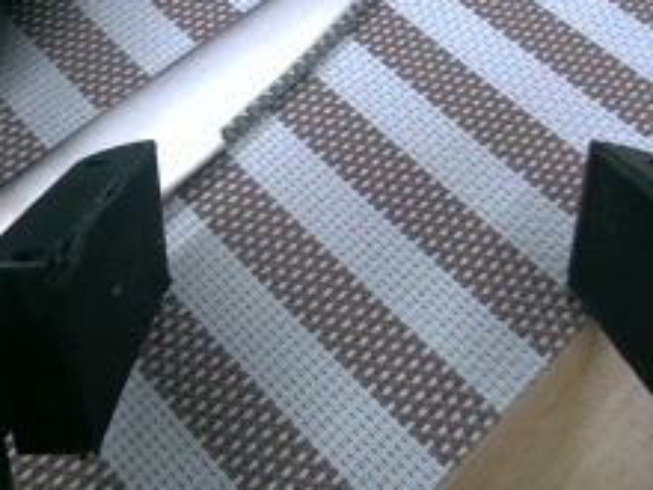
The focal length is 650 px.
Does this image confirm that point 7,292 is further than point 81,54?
No

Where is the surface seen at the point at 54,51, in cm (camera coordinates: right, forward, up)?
(-5.2, 12.2, 3.7)

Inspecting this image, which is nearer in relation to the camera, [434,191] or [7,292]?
[7,292]

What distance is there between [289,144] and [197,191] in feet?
0.06

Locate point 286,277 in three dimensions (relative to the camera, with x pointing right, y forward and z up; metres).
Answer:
(-0.006, 0.105, -0.005)

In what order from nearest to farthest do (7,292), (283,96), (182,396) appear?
1. (7,292)
2. (182,396)
3. (283,96)

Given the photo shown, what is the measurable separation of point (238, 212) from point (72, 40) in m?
0.05

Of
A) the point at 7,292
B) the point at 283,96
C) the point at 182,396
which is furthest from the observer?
the point at 283,96

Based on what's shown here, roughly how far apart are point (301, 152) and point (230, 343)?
0.04m

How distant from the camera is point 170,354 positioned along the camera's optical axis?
10.0 cm

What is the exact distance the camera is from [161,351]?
0.329 ft

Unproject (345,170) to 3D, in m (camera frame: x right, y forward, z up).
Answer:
(0.003, 0.113, 0.013)

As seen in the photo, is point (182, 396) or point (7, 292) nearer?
point (7, 292)

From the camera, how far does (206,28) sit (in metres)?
0.12

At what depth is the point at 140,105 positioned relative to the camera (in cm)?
11.1

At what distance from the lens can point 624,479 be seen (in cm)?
9.4

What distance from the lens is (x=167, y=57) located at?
12.2cm

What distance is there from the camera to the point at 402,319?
103mm

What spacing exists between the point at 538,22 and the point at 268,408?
0.09m

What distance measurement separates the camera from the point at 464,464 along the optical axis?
95mm

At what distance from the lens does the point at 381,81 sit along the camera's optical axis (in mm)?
120

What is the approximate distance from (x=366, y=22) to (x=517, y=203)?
0.05 metres
